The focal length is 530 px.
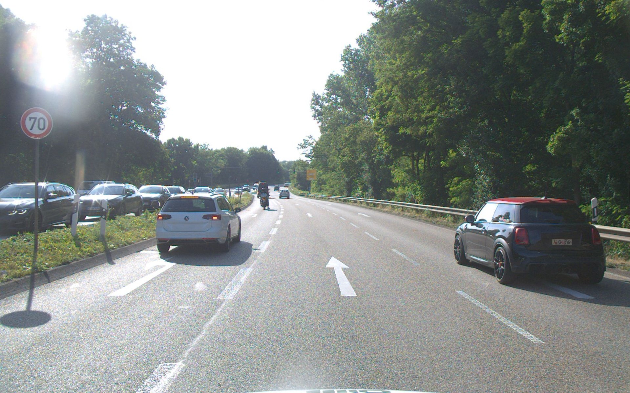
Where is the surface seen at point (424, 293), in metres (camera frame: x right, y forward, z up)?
(1.61, 8.19, -1.48)

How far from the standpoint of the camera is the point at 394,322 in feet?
20.7

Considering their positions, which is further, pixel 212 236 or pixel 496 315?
pixel 212 236

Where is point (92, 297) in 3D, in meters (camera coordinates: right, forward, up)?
(-3.38, 7.85, -1.48)

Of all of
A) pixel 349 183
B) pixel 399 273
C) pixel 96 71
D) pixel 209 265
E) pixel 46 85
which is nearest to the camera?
pixel 399 273

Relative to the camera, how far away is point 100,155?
5848 cm

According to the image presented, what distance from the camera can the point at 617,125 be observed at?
17.7 meters

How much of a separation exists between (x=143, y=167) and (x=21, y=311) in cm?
6326

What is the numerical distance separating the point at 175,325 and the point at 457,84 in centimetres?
2068

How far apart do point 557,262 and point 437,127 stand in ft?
80.5

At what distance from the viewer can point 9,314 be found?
6.66 m

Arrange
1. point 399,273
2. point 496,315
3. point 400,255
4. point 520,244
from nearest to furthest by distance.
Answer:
point 496,315 < point 520,244 < point 399,273 < point 400,255

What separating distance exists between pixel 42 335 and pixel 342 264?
6.53 meters

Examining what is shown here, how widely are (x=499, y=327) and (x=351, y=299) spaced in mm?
2239

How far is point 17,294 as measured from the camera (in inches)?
309

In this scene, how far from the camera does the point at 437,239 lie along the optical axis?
55.7 feet

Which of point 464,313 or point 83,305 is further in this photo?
point 83,305

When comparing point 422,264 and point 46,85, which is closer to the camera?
point 422,264

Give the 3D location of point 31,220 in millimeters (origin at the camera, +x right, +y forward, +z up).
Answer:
(-7986, 14674, -708)

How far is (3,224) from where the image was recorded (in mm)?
14216

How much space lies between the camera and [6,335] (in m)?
5.67

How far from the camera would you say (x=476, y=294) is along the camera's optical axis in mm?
8153

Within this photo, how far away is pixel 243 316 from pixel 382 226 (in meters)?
17.0
